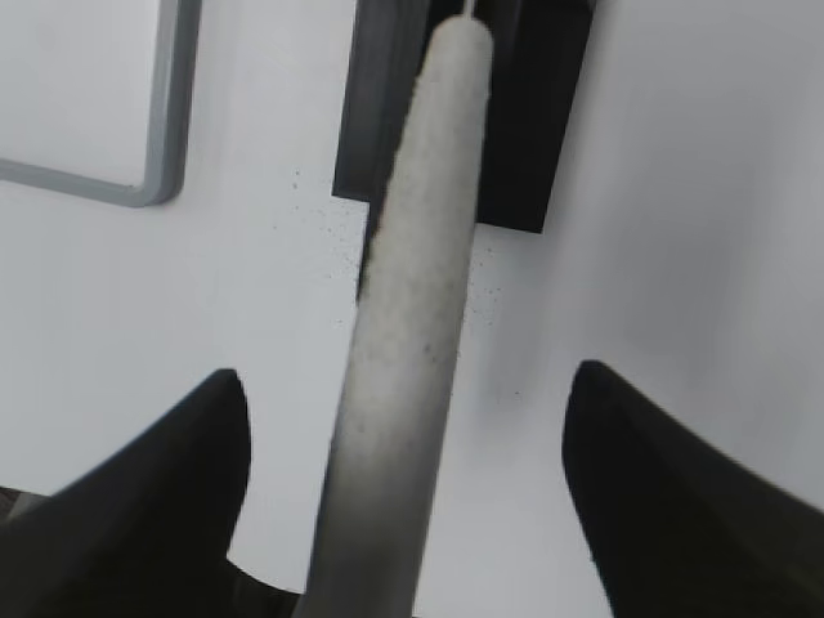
Which way, up or down in the wrist camera picture, should the jaws move so they point straight at the pale handle at [412, 336]?
up
